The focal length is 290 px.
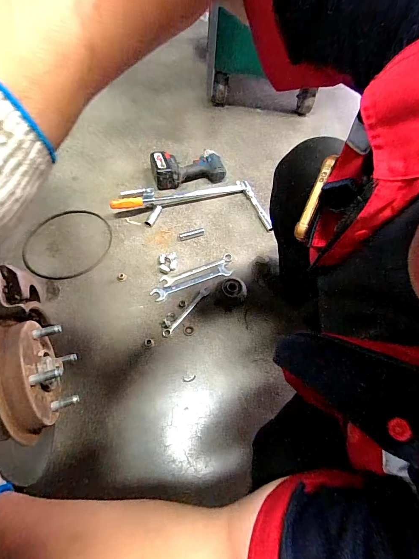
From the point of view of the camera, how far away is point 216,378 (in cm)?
72.2

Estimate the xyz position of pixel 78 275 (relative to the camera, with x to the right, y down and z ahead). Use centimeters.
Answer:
(-37.3, -1.0, 84.8)

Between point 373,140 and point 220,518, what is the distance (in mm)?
318

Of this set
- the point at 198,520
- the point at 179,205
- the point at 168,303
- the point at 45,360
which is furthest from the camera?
the point at 179,205

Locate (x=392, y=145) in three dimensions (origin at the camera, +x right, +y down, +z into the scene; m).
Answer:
(0.121, -0.088, 0.194)

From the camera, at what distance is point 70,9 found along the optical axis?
0.149m

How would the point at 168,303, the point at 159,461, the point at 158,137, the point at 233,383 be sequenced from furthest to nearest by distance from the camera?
the point at 158,137
the point at 168,303
the point at 233,383
the point at 159,461

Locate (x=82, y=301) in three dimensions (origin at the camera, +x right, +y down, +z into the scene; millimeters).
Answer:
(-347, 61, 810)

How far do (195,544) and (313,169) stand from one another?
1.786ft

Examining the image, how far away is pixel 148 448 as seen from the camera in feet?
2.107

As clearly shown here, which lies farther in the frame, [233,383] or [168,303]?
[168,303]

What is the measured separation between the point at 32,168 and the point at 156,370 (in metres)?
0.633

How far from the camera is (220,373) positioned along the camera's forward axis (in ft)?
2.393

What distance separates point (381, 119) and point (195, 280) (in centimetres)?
68.3

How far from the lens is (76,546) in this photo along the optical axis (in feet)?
0.701

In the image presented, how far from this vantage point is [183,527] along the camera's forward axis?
231mm

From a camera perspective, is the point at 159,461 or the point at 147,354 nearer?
the point at 159,461

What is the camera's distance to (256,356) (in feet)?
2.475

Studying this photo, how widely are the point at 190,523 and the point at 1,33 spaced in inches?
13.36

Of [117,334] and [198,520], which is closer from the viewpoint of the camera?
[198,520]

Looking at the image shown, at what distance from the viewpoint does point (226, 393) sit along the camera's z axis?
703mm

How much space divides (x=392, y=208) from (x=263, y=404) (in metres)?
0.596

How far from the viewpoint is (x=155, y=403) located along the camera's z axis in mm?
693
